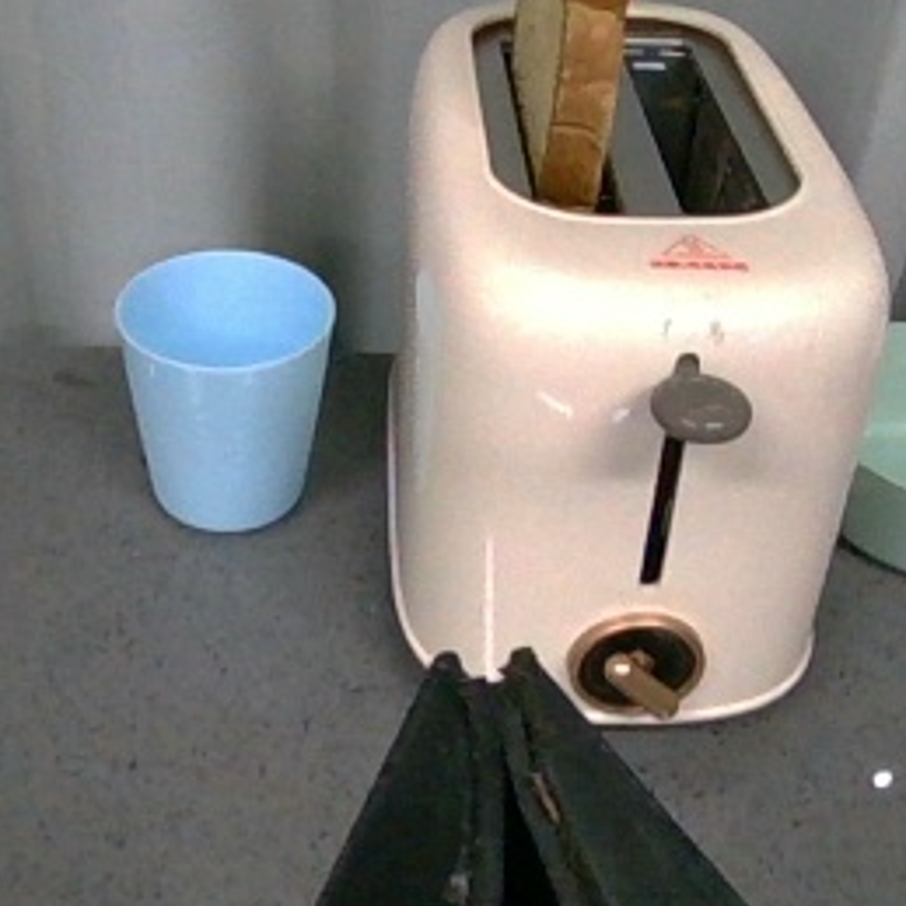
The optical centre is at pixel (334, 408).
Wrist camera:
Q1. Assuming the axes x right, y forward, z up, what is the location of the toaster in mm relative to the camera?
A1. (75, 355, 8)

